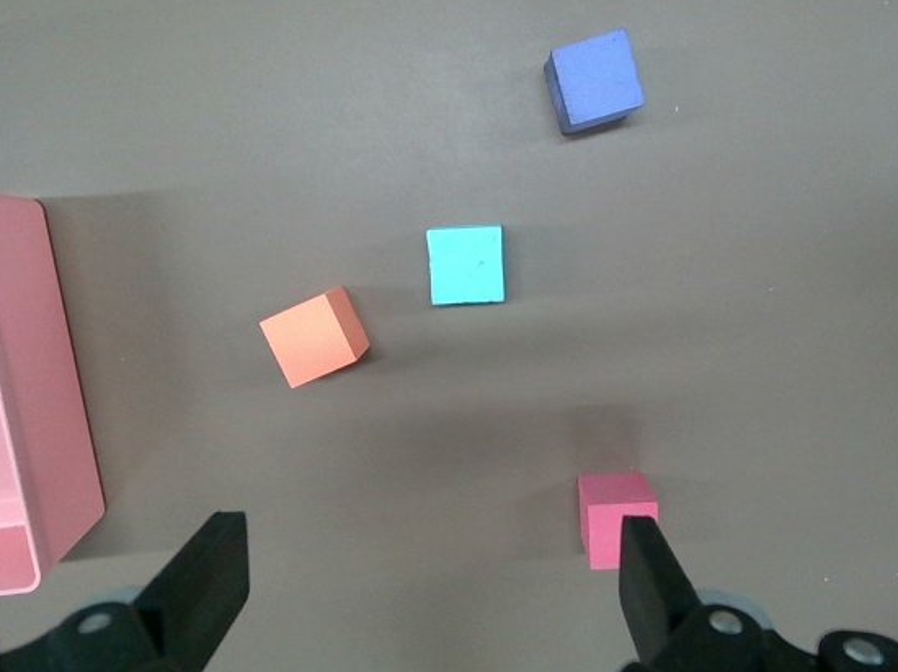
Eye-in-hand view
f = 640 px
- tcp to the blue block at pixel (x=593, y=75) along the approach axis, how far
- Close to 331 mm.
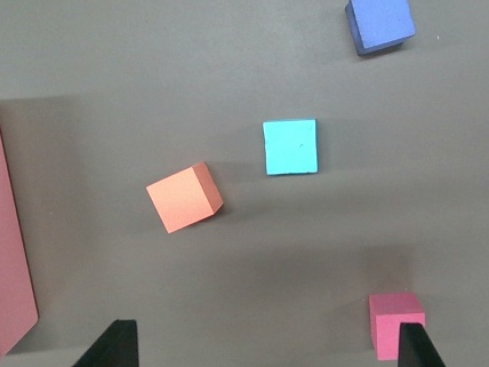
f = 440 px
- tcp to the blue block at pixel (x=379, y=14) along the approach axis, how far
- Close to 331 mm.
